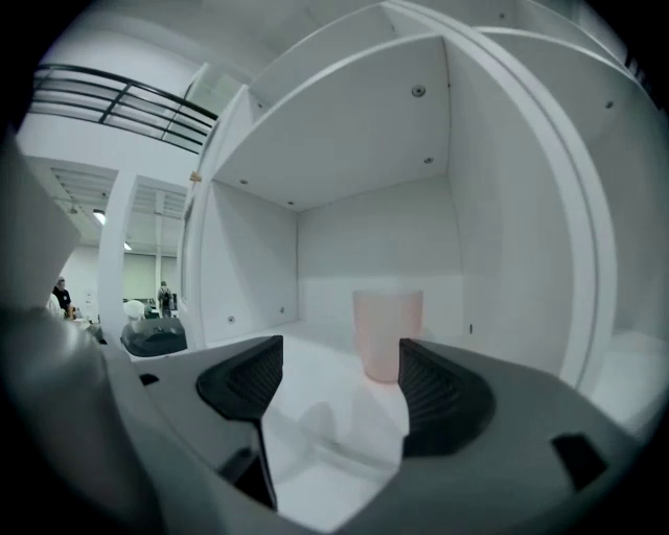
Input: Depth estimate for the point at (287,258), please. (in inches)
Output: 15.3
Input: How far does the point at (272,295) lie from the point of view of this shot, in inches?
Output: 13.5
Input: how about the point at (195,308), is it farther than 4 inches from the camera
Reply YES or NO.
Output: YES
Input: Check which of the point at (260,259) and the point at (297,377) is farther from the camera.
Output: point at (260,259)
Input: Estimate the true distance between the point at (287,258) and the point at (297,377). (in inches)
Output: 11.4
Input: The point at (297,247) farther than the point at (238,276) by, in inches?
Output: 5.5
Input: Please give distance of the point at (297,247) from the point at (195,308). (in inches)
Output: 10.8
